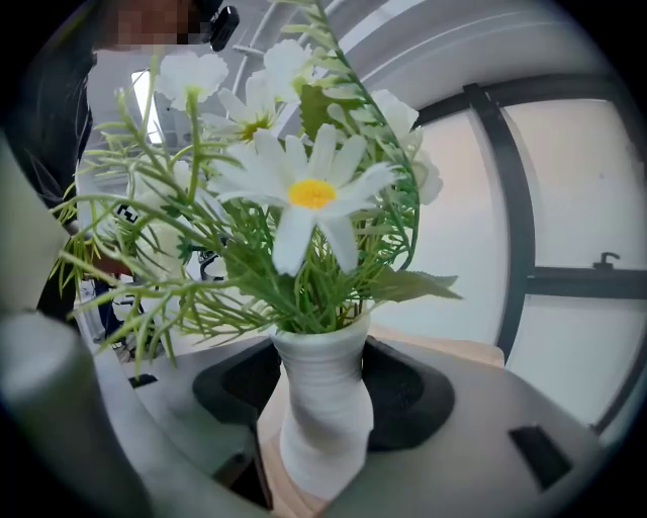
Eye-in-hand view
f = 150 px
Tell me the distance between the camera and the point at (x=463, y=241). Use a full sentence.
In camera coordinates, the point at (x=463, y=241) has a depth of 55.5 centimeters.
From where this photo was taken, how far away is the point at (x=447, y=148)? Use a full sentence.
In this image, the depth of the point at (x=447, y=148) is roughly 52.5 centimeters.
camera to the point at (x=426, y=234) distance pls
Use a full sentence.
The depth of the point at (x=426, y=234) is 69.6 centimeters.
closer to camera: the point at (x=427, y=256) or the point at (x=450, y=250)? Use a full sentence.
Out of the point at (x=427, y=256) and the point at (x=450, y=250), closest to the camera is the point at (x=450, y=250).
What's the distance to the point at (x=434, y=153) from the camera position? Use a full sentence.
The point at (x=434, y=153) has a depth from the camera of 58.4 centimeters.
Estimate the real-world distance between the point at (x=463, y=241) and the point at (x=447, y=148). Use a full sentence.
The distance from the point at (x=463, y=241) to the point at (x=447, y=148) is 47.0 centimeters.
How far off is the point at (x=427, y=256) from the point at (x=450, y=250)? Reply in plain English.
Straight-line distance, the point at (x=450, y=250) to the point at (x=427, y=256): 12.2 centimeters.
